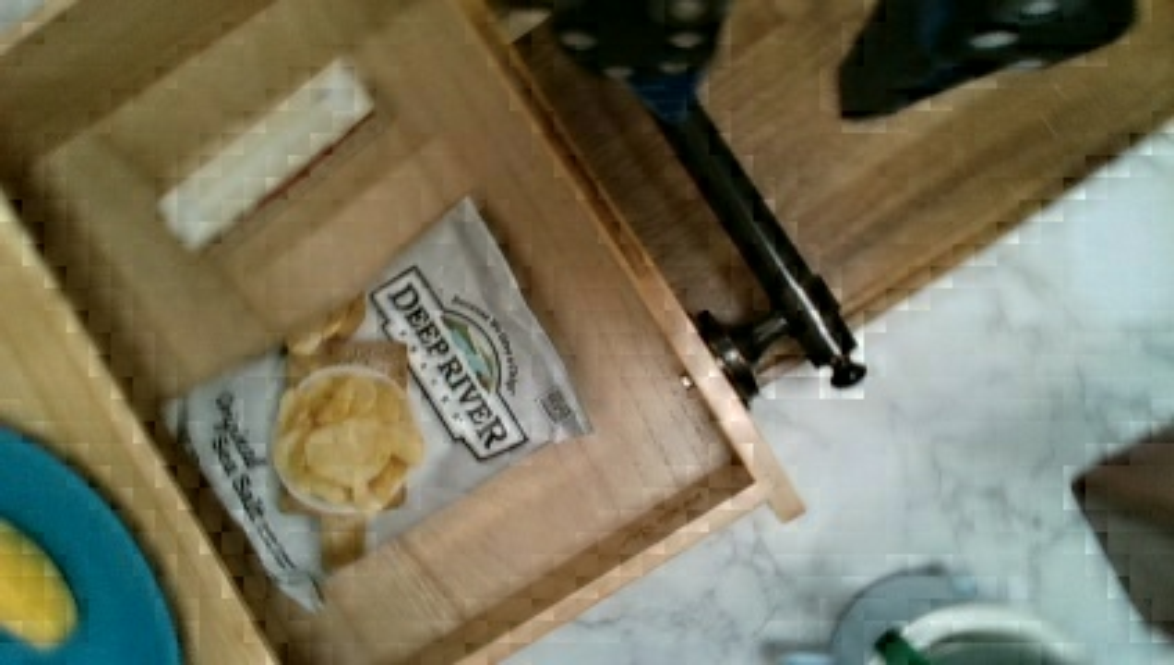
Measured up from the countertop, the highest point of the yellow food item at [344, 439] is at 77 mm.
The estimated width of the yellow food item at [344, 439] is 66 mm.
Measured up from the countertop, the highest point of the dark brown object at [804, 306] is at 98 mm.
